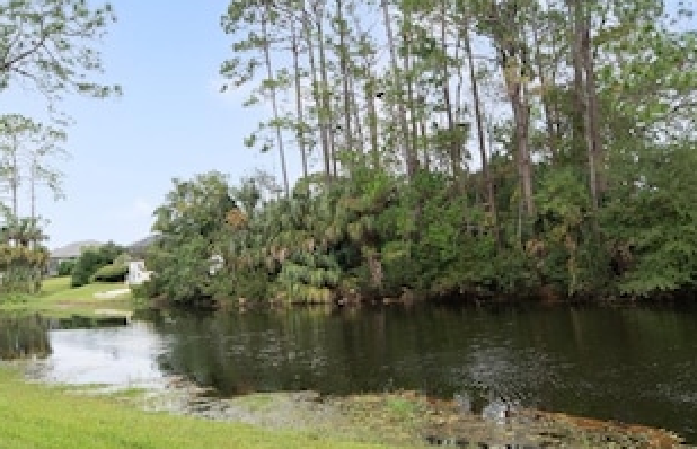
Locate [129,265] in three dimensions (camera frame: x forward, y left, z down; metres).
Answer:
(68.63, 21.35, 3.94)

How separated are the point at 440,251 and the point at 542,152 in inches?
330

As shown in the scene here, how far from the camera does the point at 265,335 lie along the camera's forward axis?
85.0 feet

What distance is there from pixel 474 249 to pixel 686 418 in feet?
78.9

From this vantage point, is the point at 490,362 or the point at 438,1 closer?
the point at 490,362

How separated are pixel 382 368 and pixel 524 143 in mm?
18991

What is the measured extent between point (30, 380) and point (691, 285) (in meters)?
23.7

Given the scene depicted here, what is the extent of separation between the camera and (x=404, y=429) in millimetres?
10563

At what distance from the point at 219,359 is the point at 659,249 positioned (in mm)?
17791

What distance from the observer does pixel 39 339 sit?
27906 mm

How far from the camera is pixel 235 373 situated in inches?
679

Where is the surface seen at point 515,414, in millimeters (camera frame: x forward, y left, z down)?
(11533, -2537, 2924)

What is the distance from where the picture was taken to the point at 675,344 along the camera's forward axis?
59.7ft

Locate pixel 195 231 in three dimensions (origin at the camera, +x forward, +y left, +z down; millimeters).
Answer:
(45590, 9890, 425)

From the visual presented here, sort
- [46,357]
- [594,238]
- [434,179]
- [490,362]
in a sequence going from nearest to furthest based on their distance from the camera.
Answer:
[490,362] < [46,357] < [594,238] < [434,179]

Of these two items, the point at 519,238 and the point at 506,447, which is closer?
the point at 506,447

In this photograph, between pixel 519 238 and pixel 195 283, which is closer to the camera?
pixel 519 238

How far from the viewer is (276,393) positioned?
557 inches

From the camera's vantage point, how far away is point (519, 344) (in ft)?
64.2

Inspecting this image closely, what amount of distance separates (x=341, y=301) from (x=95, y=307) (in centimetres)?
2103

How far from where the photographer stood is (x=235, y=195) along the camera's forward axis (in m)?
45.4

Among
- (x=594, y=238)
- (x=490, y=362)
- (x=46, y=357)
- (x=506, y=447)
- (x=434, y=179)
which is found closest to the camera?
(x=506, y=447)

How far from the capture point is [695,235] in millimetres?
27941
